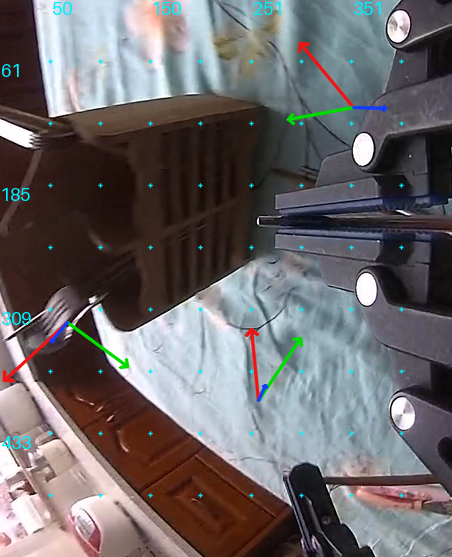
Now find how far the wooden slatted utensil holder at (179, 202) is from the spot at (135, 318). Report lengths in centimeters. 9.2 cm
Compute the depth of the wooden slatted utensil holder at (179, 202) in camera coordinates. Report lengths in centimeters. 26.4 cm
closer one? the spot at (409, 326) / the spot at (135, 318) The spot at (409, 326)
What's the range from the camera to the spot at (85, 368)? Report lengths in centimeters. 160.3 cm
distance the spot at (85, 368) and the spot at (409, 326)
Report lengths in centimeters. 169.6 cm
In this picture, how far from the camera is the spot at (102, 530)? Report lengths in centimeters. 113.9 cm
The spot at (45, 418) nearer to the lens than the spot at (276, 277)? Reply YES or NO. NO
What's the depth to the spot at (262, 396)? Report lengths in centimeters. 43.0 cm
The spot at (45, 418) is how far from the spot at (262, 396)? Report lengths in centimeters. 169.7 cm
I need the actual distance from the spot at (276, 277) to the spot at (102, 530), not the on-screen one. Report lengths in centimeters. 126.2 cm
